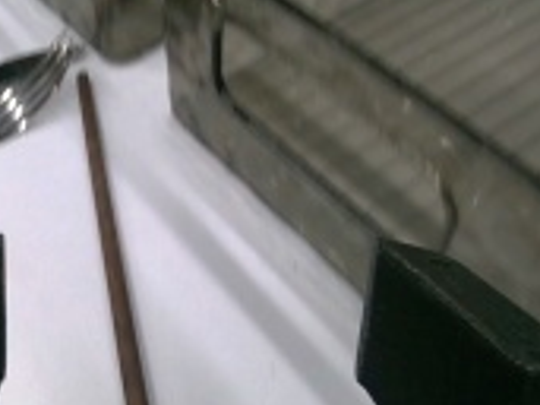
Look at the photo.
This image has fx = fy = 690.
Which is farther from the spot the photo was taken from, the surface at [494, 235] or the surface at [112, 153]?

The surface at [112, 153].

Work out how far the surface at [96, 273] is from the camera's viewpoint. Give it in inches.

8.1 inches.

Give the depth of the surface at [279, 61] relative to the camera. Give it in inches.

7.0 inches.

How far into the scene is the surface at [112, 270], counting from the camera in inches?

8.1 inches.

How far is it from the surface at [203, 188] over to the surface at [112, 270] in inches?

1.7 inches.

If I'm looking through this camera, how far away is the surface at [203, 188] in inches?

9.0 inches.

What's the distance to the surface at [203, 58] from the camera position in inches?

8.2 inches.

